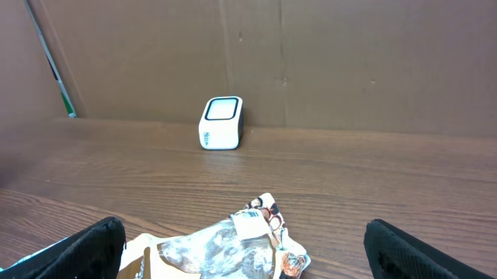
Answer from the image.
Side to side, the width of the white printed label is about 3.7 cm.
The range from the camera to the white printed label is 30.9 cm.
